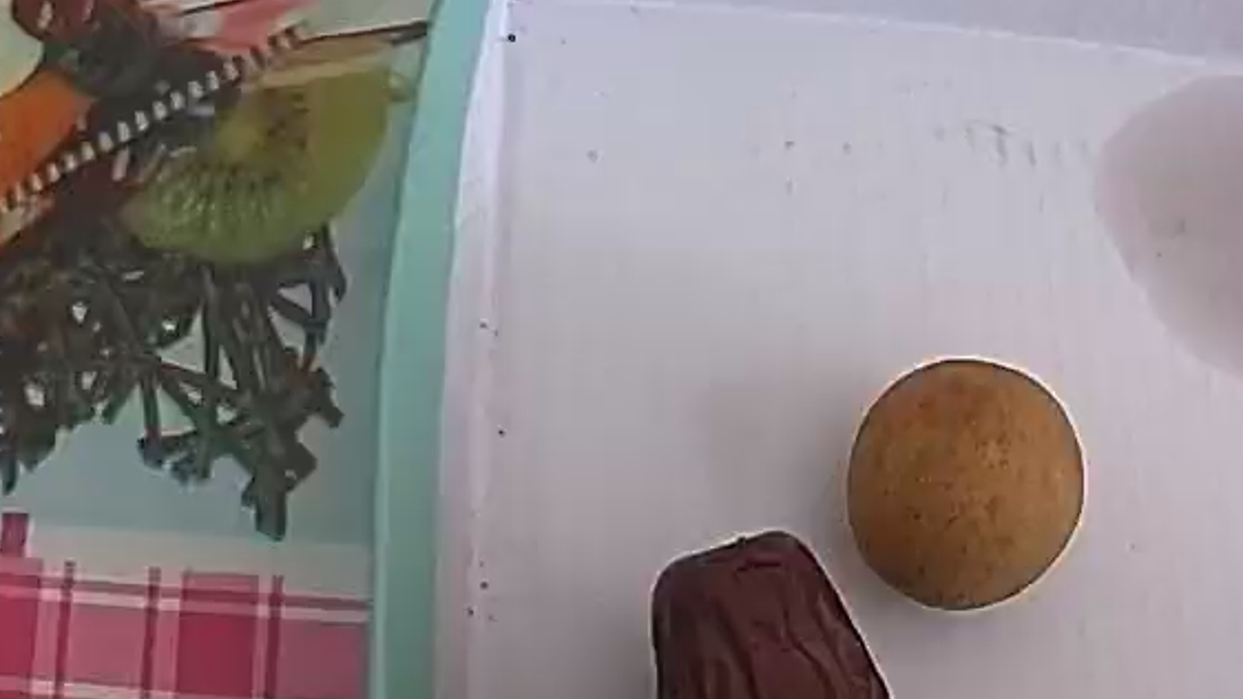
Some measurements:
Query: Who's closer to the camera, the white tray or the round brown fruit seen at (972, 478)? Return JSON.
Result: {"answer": "round brown fruit"}
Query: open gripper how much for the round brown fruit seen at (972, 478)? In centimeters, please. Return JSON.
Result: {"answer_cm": 2.4}
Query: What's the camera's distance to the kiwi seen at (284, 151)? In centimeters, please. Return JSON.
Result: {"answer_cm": 15.7}
